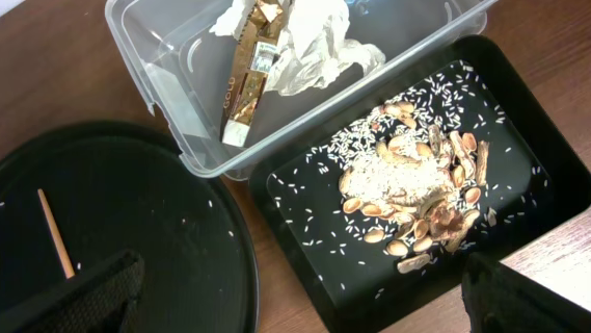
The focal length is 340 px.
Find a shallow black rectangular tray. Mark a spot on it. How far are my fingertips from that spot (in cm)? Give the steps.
Where the fingertips would meet: pixel (300, 269), depth ~ 9.5 cm
Shallow black rectangular tray: pixel (365, 296), depth ~ 33.7 cm
Ahead = object depth - fingertip depth = 33.7 - 9.5 = 24.2 cm
Right of the fingertips ~ 6.4 cm
Down from the fingertips ~ 11.6 cm
Distance = sqrt(ahead**2 + right**2 + down**2) = sqrt(24.2**2 + 6.4**2 + 11.6**2) = 27.6 cm
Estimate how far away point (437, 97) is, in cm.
34.9
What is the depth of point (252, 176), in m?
0.350
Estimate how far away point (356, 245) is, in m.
0.342
